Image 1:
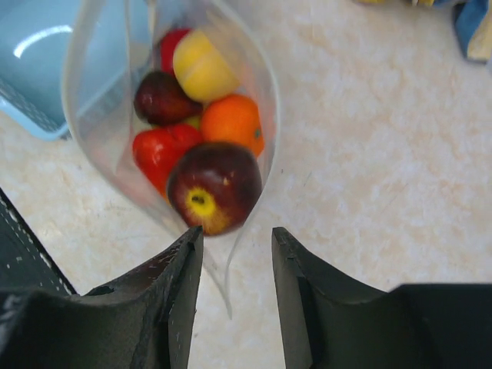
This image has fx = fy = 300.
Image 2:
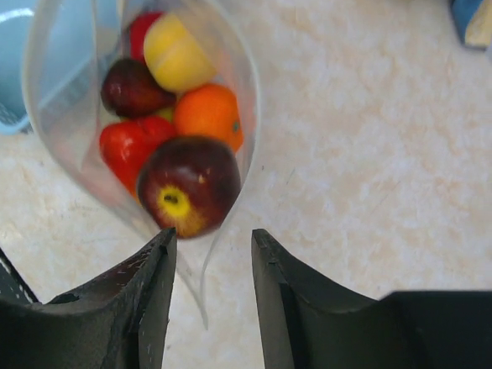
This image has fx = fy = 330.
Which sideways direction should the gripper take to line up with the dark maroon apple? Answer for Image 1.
left
